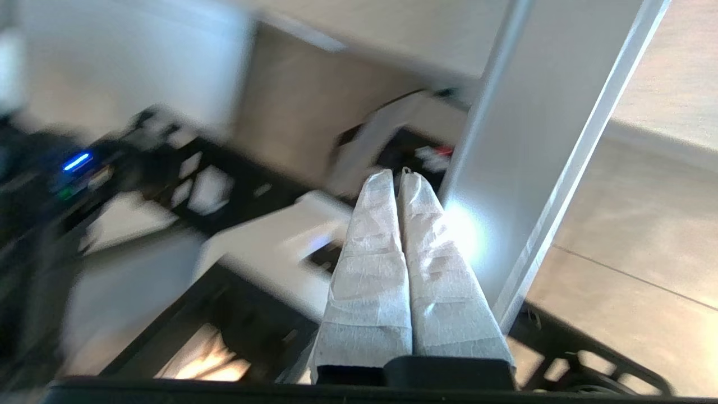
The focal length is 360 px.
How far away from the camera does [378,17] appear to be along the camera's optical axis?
366 millimetres

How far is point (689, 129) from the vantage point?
307 millimetres

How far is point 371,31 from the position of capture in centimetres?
37.2

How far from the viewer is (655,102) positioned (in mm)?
310

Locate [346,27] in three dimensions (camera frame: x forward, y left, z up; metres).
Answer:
(0.379, 0.015, 0.185)

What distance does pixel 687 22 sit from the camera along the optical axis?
29.0 cm

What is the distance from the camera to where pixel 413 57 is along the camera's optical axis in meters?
0.365

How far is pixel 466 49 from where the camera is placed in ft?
1.139

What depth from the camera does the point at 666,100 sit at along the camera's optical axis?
30.7 cm

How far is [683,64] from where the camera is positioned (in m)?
0.298
